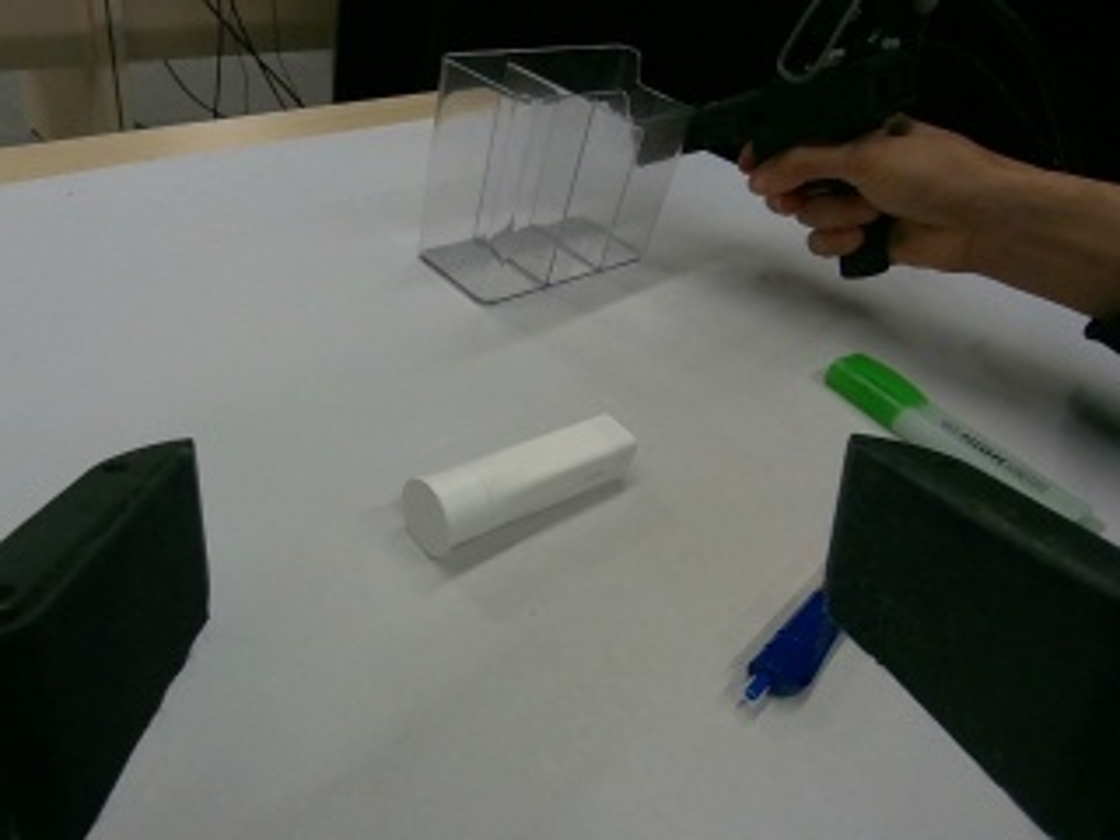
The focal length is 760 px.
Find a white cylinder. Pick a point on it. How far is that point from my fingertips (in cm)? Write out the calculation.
Where the fingertips would meet: at (522, 470), depth ≈ 11.4 cm
White cylinder: at (467, 498), depth ≈ 24.0 cm
Ahead = object depth − fingertip depth = 24.0 − 11.4 = 12.6 cm
Right of the fingertips ≈ -0.7 cm
Down from the fingertips ≈ 1.7 cm
Total distance = √(ahead² + right² + down²) = √(12.6² + (-0.7)² + 1.7²) = 12.7 cm
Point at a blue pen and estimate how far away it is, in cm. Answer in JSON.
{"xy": [785, 663], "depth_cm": 22.6}
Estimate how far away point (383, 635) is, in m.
0.223
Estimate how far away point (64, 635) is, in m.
0.063
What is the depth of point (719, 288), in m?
0.429
